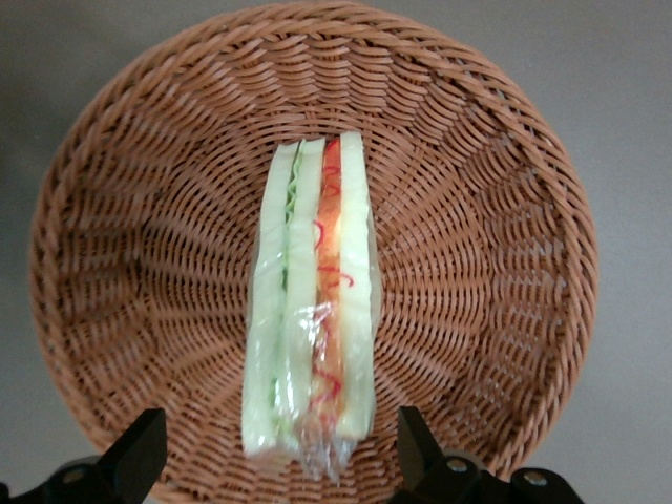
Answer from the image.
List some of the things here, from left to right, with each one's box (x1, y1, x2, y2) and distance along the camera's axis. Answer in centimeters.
1. brown wicker basket: [30, 2, 596, 503]; 24.1 cm
2. wrapped sandwich: [242, 132, 380, 480]; 14.9 cm

